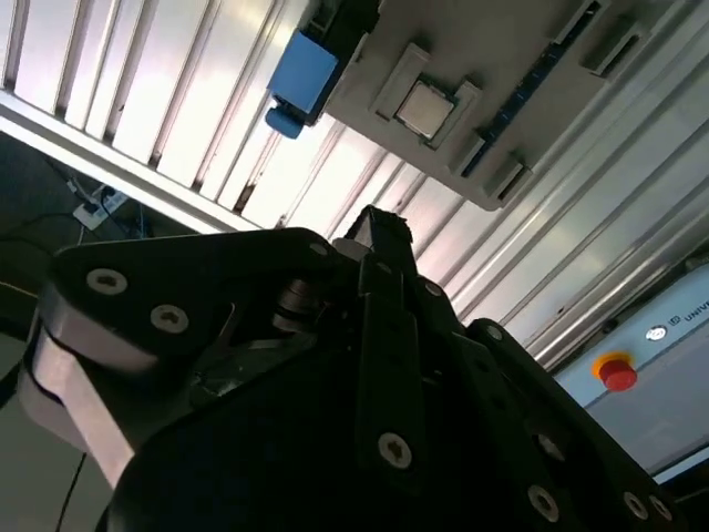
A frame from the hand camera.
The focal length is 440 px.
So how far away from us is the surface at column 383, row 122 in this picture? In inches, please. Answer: Looks like 12.9 inches.
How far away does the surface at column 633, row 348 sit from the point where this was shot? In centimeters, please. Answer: It's 40.2 centimeters away.
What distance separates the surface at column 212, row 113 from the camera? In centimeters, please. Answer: 35.1 centimeters or so.
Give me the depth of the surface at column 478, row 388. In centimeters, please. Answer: Around 8.6 centimeters.
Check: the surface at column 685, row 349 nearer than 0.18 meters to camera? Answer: nope
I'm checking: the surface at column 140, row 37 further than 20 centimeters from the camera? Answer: yep
